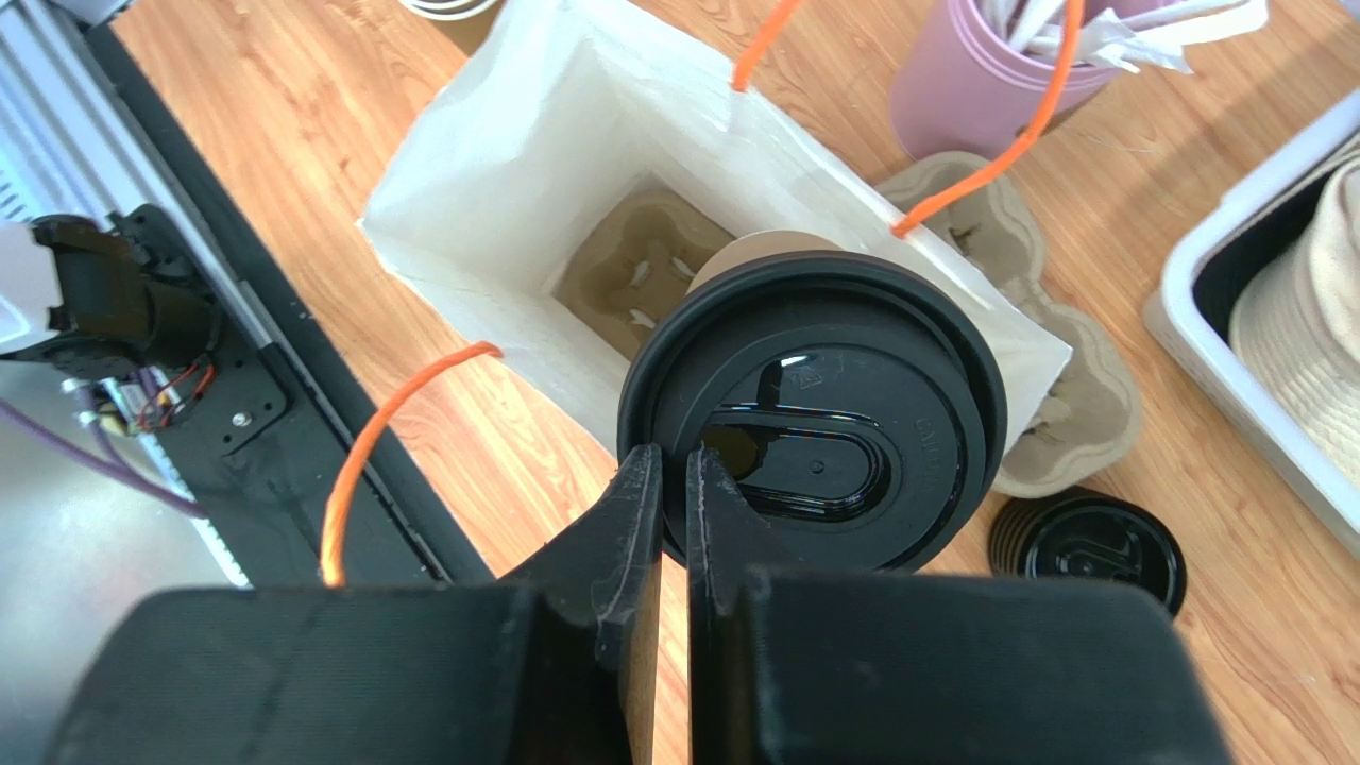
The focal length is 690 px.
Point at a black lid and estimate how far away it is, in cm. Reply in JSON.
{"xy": [814, 364], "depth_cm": 14.2}
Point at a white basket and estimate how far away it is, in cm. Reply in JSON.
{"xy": [1177, 325], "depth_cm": 36.5}
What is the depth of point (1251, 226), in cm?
39.1
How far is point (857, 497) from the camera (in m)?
0.156
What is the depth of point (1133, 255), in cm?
46.7
